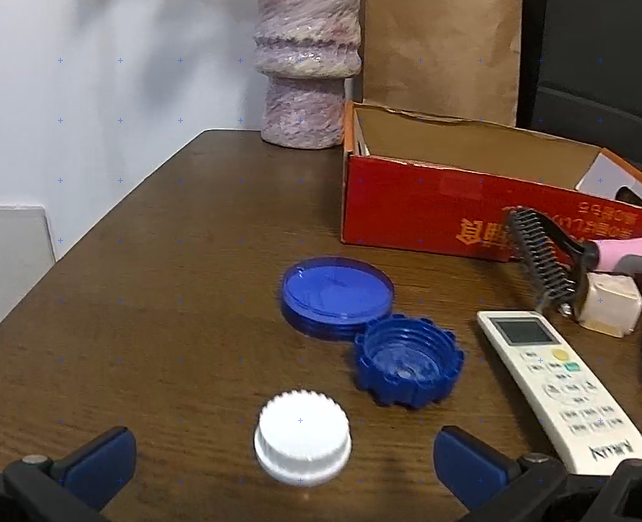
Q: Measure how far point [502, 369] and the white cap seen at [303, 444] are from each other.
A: 5.1 in
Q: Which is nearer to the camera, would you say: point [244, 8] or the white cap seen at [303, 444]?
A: The white cap seen at [303, 444]
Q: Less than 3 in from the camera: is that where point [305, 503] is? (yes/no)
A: No
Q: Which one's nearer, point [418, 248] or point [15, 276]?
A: Point [418, 248]
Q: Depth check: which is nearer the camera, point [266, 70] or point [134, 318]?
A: Point [134, 318]
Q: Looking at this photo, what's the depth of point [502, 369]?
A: 9.5 in
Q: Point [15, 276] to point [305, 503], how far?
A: 37.0 in
